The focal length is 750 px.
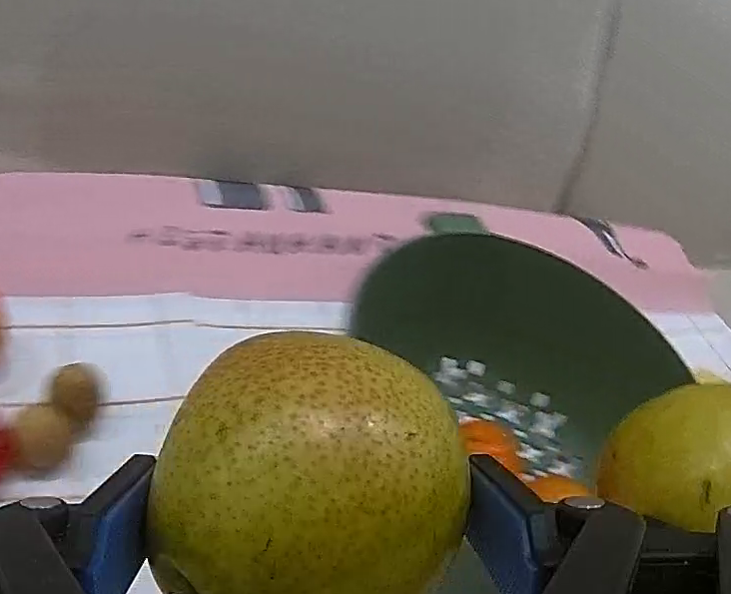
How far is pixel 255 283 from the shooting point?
41.4cm

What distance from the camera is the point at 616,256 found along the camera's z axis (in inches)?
22.78

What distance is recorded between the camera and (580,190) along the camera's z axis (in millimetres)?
617

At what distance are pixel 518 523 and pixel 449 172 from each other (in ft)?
1.542

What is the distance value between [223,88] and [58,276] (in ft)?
0.569

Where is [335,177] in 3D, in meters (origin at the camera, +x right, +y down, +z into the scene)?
(-0.021, -0.085, 0.522)

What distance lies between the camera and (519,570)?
0.104 metres

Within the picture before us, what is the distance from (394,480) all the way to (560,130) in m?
0.521

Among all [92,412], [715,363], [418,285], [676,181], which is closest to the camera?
[92,412]

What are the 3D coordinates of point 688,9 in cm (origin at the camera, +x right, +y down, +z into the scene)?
(29.3, -25.6, 58.9)

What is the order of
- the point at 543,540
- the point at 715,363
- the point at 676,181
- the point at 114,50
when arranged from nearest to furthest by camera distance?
the point at 543,540 → the point at 114,50 → the point at 715,363 → the point at 676,181

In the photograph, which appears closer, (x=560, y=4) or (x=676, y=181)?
(x=560, y=4)

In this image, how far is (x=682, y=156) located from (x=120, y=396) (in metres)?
0.547

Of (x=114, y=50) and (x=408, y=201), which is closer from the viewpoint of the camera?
(x=114, y=50)

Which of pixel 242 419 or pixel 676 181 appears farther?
pixel 676 181

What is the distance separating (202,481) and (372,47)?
0.433m

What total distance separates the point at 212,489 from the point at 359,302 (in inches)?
7.75

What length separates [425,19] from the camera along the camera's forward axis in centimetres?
49.9

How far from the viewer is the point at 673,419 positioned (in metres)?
0.184

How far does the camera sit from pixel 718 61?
24.40 inches

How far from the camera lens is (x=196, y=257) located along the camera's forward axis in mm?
411

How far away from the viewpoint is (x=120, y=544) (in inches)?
4.18

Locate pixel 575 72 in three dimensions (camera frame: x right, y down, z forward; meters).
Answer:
(0.171, -0.180, 0.566)
